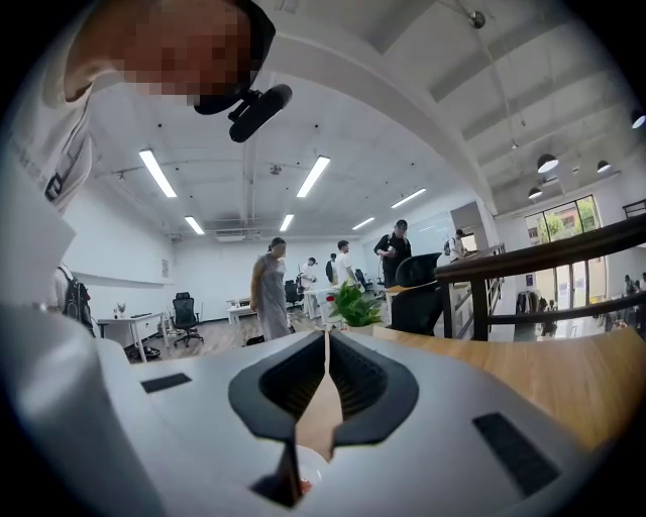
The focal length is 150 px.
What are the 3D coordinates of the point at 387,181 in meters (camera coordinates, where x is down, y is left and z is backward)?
(-2.317, -1.839, -4.177)

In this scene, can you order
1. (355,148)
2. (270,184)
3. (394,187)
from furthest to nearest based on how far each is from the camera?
(394,187) > (270,184) > (355,148)

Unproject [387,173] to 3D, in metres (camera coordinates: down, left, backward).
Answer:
(-2.360, -1.693, -3.790)

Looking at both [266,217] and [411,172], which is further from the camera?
[266,217]

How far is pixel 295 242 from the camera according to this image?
5.747 m

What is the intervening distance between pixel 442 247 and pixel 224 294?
7.414 metres

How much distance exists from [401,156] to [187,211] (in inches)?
234.56

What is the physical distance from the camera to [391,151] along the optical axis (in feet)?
9.822

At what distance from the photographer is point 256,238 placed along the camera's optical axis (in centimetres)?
522.7

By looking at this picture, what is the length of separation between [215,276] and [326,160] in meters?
5.001

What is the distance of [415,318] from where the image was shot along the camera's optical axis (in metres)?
0.718

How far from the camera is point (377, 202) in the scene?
5.486 metres

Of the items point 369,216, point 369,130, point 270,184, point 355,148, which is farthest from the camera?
point 369,216

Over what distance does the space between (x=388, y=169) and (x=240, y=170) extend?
11.882 ft

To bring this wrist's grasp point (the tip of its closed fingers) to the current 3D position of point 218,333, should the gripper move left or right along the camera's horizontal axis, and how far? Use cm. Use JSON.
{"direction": "left", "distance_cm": 268.6}

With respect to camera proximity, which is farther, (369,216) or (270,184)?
(369,216)

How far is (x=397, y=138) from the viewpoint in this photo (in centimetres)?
259.8

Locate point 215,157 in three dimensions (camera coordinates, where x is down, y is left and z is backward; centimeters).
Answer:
(-184.8, 203.9, -213.6)

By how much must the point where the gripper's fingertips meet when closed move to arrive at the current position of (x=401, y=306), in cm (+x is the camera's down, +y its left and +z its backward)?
(18.6, -37.1, -57.6)

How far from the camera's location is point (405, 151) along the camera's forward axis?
9.801ft

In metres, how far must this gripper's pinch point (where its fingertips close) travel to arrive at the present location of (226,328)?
4.735

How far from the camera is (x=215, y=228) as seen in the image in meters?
4.430

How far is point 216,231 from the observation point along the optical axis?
4372mm

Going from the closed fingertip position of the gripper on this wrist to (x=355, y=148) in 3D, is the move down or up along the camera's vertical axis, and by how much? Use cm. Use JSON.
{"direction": "up", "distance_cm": 240.6}

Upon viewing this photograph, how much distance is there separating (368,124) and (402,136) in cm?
86.8

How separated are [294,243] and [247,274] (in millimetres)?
2027

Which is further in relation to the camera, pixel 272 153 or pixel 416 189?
pixel 416 189
